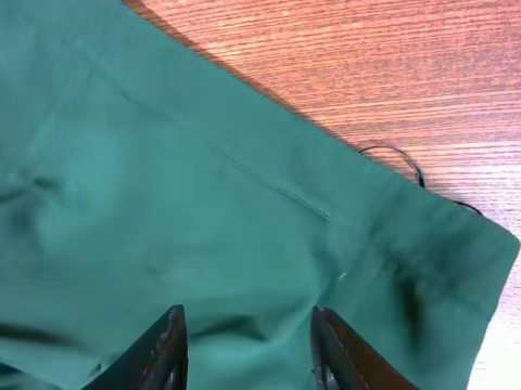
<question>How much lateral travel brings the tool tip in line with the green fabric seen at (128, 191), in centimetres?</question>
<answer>7.8 centimetres left</answer>
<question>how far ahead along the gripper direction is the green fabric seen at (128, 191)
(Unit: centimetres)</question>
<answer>12.0 centimetres</answer>
